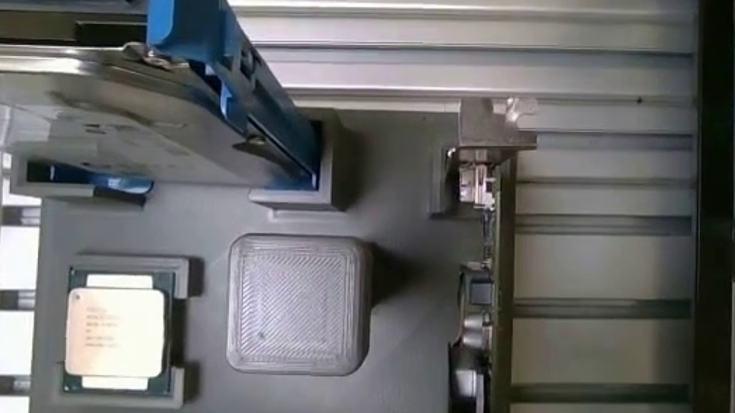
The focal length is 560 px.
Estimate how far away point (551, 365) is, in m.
0.259
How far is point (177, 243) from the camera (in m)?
0.254
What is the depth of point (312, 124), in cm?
21.8
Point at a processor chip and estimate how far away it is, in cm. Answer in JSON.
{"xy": [115, 323], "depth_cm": 23.7}
